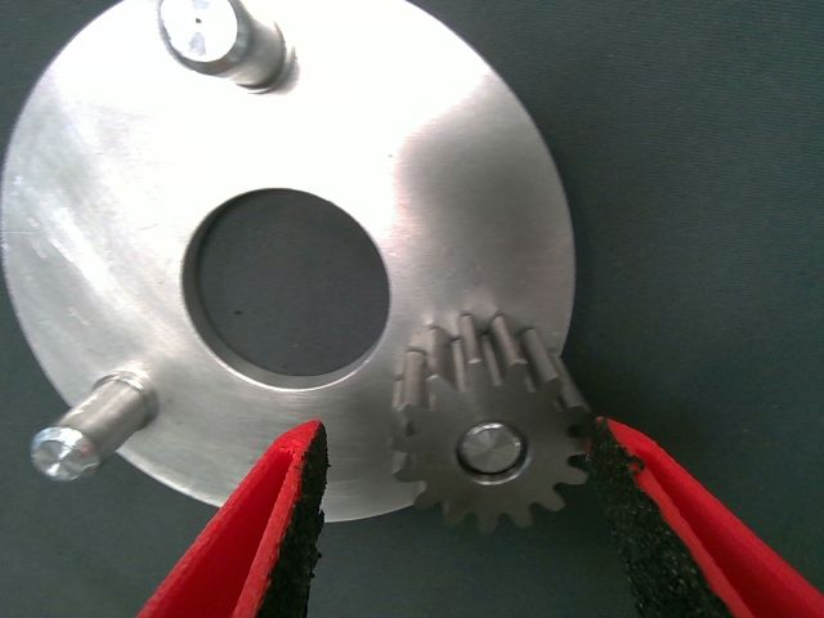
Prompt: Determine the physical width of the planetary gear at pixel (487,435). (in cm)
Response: 3 cm

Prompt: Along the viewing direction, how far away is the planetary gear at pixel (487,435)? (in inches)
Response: 4 in

